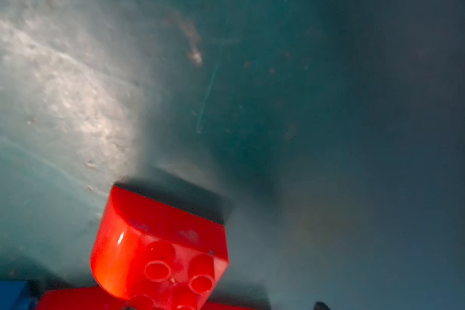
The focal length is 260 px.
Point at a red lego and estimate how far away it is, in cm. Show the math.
Position in the image: (158, 253)
Edge pixels: (96, 237), (217, 281)
Size in the image = sqrt((217 - 96)^2 + (281 - 237)^2) = 129 px
Real size: about 4.7 cm
Depth = focal length * real size / size in the image = 260 * 4.7 / 129 = 9.5 cm
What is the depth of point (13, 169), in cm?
9.2
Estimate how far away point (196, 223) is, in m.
0.103
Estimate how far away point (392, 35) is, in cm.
8.2
